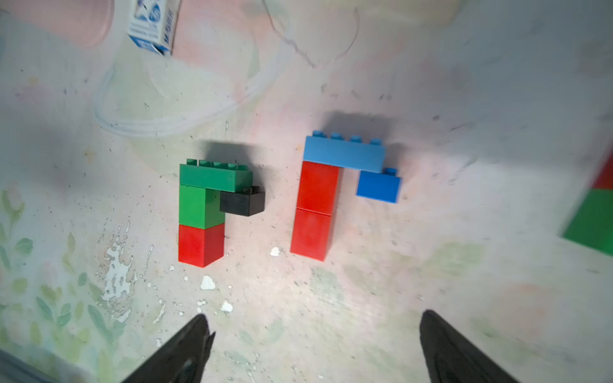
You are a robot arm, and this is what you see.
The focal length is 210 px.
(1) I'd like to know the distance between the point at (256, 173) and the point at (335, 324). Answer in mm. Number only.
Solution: 171
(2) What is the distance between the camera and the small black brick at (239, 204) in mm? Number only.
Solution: 208
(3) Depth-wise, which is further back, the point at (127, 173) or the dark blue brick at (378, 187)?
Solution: point at (127, 173)
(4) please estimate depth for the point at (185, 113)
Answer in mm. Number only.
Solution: 253
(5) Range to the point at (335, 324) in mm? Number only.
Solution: 226
